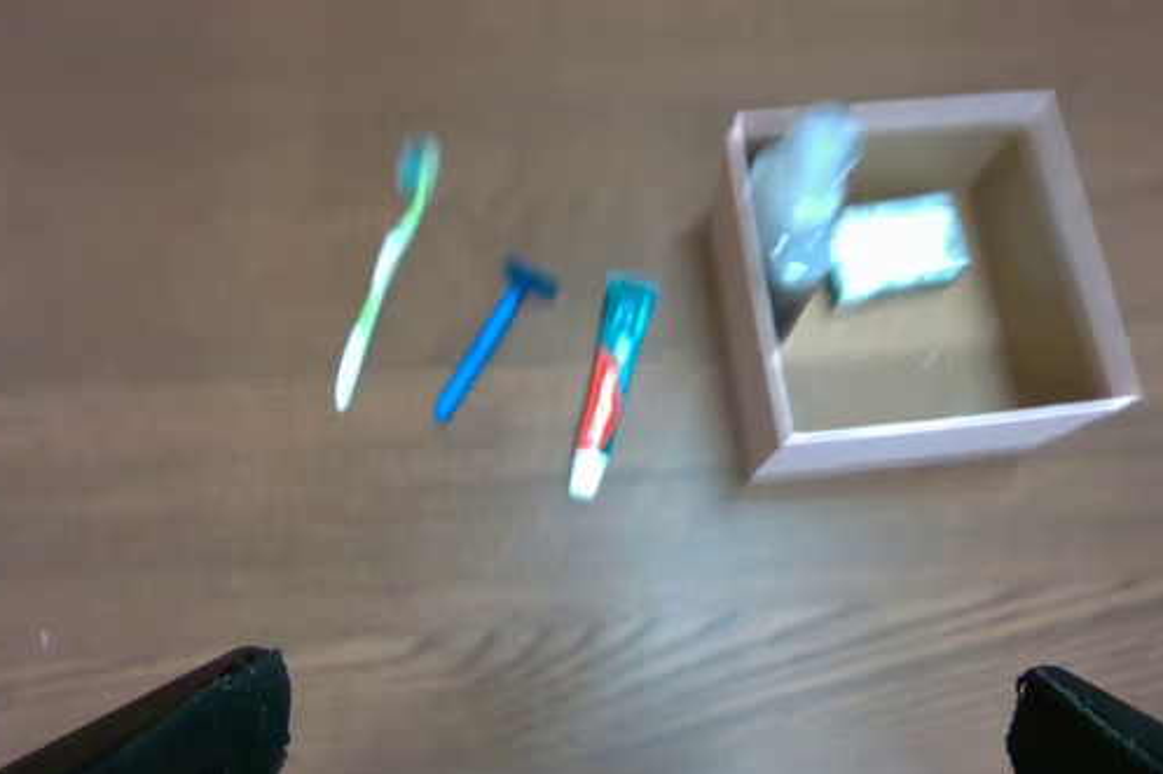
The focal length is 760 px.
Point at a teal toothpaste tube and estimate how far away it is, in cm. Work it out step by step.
Location: (630, 293)
Edges: (580, 498), (635, 278)
Size in the image = √((635 − 580)² + (498 − 278)²) = 227 px
True size ≈ 14.7 cm
Depth = focal length × true size / size in the image = 760 × 14.7 / 227 = 49.2 cm
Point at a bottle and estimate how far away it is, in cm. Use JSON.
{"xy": [801, 167], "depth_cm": 34.9}
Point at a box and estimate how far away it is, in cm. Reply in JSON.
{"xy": [958, 372], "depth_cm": 49.5}
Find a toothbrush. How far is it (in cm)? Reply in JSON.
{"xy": [422, 150], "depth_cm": 51.1}
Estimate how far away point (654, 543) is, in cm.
45.8
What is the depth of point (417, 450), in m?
0.46
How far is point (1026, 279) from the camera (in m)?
0.47
